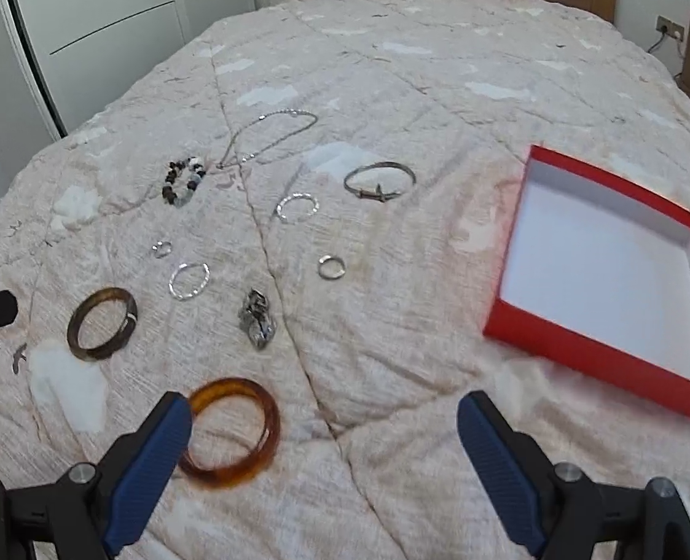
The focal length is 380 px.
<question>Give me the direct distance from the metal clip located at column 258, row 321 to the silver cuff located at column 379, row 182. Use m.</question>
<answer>0.178</answer>
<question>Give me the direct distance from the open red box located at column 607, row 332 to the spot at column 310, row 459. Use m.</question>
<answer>0.227</answer>
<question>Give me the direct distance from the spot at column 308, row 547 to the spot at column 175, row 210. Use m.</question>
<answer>0.330</answer>
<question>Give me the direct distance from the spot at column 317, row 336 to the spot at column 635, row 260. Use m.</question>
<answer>0.288</answer>
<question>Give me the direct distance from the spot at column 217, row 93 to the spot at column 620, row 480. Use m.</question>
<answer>0.734</answer>
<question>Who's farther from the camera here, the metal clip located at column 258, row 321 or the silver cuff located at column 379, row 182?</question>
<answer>silver cuff</answer>
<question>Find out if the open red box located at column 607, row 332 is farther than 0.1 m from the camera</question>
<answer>yes</answer>
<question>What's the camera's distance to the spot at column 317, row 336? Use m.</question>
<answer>0.250</answer>
